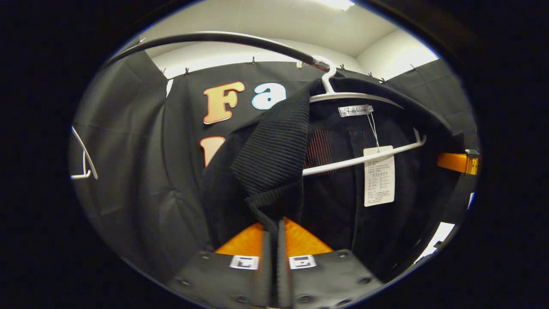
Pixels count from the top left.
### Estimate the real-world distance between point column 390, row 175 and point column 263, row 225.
16.4 centimetres

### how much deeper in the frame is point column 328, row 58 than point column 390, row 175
66.0 centimetres

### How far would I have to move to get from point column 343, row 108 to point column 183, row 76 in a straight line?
125.2 centimetres

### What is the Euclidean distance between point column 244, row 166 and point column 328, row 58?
124.9 centimetres

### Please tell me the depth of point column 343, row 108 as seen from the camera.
14.8 centimetres

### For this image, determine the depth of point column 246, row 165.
11.3 centimetres

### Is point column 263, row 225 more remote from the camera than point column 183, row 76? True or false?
False

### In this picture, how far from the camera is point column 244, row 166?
11.3 centimetres

